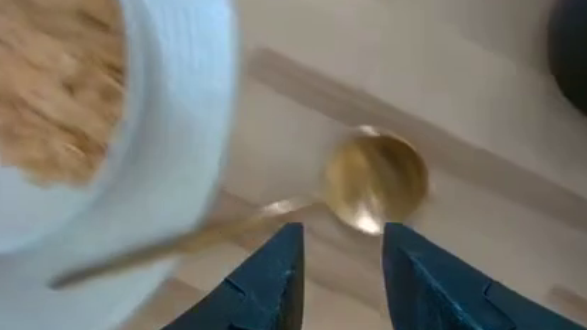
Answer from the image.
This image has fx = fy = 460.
[request] What's the camera's distance to the spot at (48, 41)? Roughly is fine. Use a full sentence.
[reply] Seen from the camera, the spot at (48, 41) lies at a depth of 0.23m.
[request] From the camera's point of view, is the spot at (197, 131) more than 0.4m away?
[reply] no
[request] Is the spot at (16, 123) less than 0.5m away from where the picture was taken?
[reply] yes
[request] Looking at this photo, what's the depth of the spot at (318, 21)? Roughly is fine. Use a full sentence.
[reply] The z-distance from the camera to the spot at (318, 21) is 0.24m.
